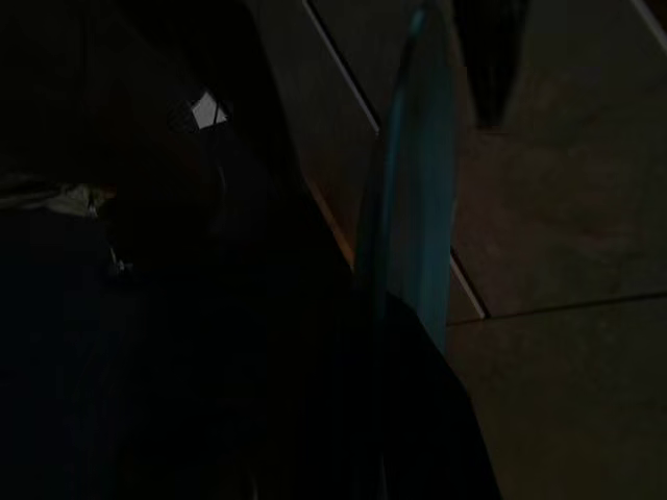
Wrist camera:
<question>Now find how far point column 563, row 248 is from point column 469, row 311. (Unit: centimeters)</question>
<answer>Straight line: 16 cm.</answer>
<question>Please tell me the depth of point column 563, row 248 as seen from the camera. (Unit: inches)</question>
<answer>Looks like 12 in.</answer>
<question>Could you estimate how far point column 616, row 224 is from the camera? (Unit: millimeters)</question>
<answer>Estimated at 262 mm.</answer>
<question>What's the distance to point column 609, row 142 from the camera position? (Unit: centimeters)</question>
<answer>Approximately 24 cm.</answer>
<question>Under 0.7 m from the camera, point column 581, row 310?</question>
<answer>yep</answer>
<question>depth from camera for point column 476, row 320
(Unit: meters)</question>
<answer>Looks like 0.45 m.</answer>
